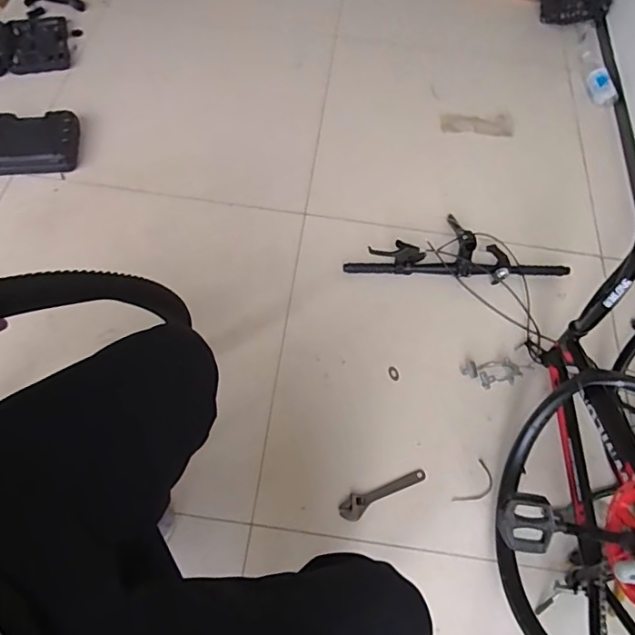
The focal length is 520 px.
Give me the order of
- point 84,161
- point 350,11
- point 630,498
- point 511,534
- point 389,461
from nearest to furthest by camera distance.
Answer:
point 630,498 < point 511,534 < point 389,461 < point 84,161 < point 350,11

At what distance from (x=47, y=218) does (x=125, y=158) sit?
0.302m

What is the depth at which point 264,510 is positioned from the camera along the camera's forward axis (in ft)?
3.314

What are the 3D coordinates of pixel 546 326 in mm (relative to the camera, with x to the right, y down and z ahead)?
(547, 23, 1253)

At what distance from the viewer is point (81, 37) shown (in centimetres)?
168.7

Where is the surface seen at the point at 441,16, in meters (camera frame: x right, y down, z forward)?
(0.437, -1.058, 1.867)

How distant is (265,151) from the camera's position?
62.29 inches

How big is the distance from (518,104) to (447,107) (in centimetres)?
21.8

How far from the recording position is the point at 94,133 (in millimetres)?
1496

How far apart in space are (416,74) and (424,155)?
36.1cm

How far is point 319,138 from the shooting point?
1.609 meters

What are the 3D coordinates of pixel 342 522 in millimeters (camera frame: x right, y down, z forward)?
(49, 401, 1001)

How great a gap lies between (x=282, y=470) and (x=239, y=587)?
540 millimetres

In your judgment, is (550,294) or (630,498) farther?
(550,294)

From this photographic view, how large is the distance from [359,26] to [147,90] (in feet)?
2.550

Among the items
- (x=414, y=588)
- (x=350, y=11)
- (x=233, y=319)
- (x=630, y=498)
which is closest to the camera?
(x=414, y=588)

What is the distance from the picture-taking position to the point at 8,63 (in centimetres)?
157.7

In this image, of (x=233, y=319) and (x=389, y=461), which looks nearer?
(x=389, y=461)

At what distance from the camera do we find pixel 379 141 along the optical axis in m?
1.611

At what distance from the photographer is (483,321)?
4.112ft

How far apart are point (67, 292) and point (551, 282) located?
1122mm

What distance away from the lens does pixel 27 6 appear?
171.8cm

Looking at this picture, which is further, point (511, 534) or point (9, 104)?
point (9, 104)
